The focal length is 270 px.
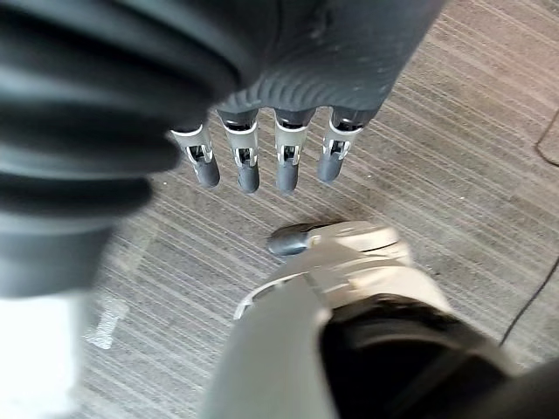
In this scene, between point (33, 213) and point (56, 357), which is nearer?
point (33, 213)

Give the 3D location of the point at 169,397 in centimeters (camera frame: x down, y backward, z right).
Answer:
(43.3, -68.5, -23.9)

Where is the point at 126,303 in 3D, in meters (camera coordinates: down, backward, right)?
(0.192, -0.659, -0.333)

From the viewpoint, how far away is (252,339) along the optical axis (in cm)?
16.8

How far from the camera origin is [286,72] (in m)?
0.076

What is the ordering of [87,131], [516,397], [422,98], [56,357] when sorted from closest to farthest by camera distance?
[87,131]
[516,397]
[56,357]
[422,98]

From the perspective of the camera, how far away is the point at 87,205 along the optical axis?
0.082m

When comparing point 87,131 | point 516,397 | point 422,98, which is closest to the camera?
point 87,131

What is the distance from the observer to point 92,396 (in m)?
0.716

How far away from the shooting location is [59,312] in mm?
101

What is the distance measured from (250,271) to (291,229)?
134 mm

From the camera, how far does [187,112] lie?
63mm

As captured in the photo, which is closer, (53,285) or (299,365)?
(53,285)

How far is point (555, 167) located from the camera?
0.526m

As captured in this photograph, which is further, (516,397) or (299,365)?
(299,365)

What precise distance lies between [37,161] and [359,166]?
55.8 centimetres

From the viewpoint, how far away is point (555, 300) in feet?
1.817

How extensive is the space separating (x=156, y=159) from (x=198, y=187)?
1.757 ft

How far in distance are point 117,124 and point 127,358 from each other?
778 mm

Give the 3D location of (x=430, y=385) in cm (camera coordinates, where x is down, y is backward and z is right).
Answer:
(6.8, -11.5, 6.8)

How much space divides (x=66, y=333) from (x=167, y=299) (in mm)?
570

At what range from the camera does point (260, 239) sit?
1.962 feet
